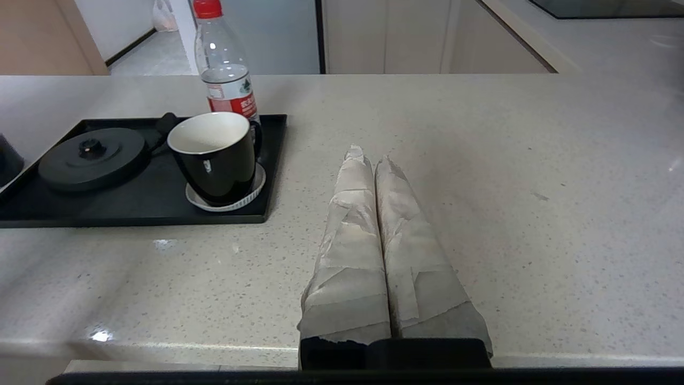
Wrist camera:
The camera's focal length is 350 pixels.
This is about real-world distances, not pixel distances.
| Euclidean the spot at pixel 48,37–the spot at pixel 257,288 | 314 cm |
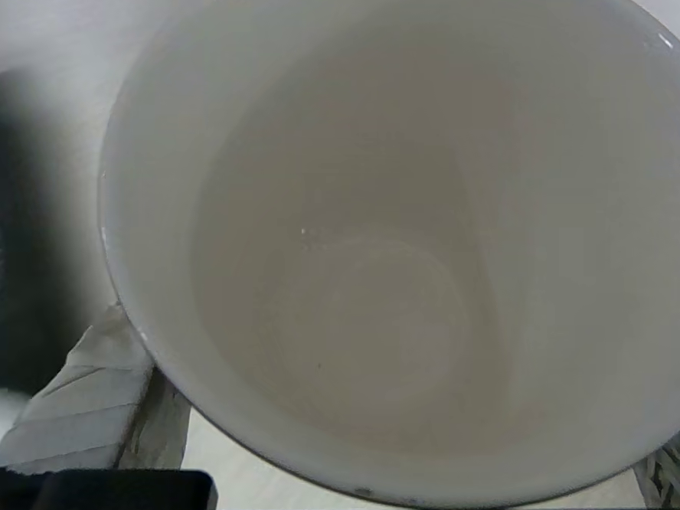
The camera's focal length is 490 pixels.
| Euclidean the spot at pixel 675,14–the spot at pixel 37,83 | 31 cm |
